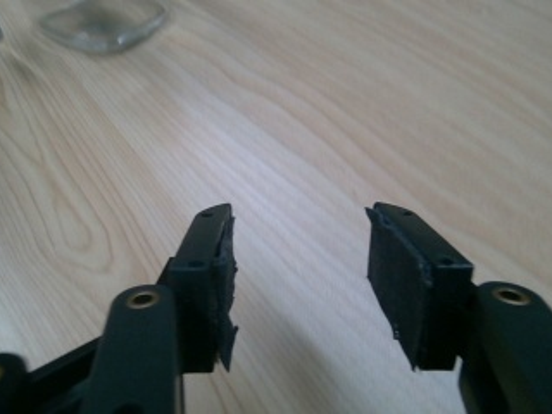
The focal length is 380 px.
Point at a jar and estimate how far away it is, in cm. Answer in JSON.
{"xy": [104, 21], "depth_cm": 24.1}
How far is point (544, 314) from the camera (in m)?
0.062
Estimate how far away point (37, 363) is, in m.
0.127
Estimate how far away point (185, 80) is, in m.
0.214
